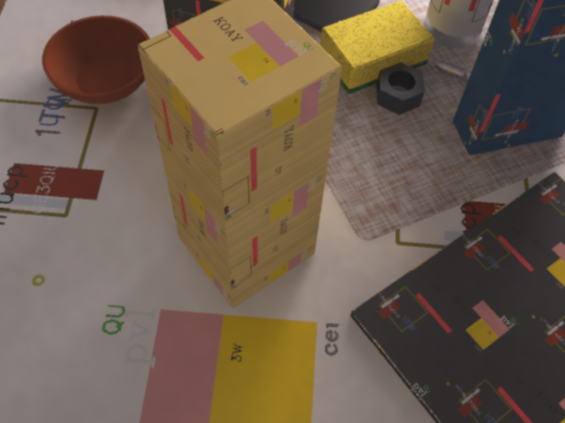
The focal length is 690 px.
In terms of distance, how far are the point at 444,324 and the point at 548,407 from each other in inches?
3.43

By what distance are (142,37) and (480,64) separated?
0.951 feet

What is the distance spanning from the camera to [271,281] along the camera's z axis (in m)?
0.516

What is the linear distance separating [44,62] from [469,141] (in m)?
0.364

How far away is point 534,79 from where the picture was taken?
0.507 m

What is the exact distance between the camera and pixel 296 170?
404 mm

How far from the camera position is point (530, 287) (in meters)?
0.511

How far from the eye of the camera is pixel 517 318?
1.632 feet

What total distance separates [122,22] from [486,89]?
1.048 ft

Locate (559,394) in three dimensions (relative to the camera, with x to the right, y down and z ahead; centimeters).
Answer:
(19.0, 12.6, 47.0)

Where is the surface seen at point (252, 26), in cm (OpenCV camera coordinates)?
(-1.6, -9.8, 36.1)

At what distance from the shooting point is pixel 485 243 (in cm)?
52.9

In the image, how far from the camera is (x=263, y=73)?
1.131 ft

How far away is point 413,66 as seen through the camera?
0.625 m

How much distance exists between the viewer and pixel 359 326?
50.1 cm

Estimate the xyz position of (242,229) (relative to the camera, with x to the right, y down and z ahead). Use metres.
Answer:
(-0.024, 0.011, 0.416)

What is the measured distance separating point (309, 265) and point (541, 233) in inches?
7.26
